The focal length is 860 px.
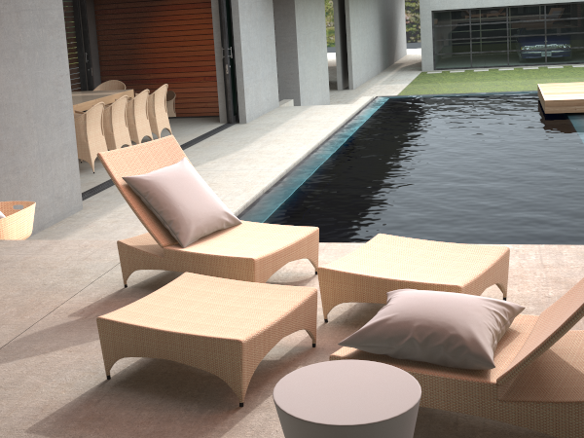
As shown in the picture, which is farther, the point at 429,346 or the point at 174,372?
the point at 174,372

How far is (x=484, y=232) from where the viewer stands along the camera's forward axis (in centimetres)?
713

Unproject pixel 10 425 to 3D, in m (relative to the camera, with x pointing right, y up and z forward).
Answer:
(-1.16, -0.84, 3.58)

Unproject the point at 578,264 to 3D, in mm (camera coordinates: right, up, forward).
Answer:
(1698, -262, 5208)

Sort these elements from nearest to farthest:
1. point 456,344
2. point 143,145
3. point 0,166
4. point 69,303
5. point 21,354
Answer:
point 456,344, point 21,354, point 69,303, point 143,145, point 0,166

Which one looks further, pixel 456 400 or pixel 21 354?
pixel 21 354

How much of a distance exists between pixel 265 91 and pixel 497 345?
12.6 m

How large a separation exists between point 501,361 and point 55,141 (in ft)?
19.5

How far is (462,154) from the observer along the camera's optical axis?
10.6 metres

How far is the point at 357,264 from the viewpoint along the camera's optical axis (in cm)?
452

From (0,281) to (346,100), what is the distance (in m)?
17.4

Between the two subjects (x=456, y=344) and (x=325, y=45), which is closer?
(x=456, y=344)

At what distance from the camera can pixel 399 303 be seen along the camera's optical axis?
11.3 feet

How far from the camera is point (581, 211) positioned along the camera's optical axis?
758 cm

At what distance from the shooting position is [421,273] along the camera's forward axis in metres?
4.34

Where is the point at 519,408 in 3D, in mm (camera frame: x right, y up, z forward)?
(776, -642, 3045)

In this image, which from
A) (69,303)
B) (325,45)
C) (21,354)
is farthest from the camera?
(325,45)

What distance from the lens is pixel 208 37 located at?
18888mm

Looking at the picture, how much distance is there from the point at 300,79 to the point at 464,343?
15.7m

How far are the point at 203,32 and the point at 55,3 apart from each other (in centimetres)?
1093

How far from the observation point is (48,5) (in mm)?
8016

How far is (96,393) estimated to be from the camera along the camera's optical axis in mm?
3836

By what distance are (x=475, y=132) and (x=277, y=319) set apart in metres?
8.89
